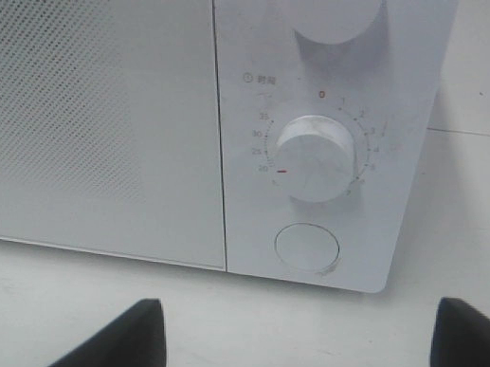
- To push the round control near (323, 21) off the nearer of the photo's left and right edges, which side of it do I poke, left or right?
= left
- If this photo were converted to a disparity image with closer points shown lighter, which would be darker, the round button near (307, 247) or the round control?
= the round button
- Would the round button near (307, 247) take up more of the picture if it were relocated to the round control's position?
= yes
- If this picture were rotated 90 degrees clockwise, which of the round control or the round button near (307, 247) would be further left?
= the round button
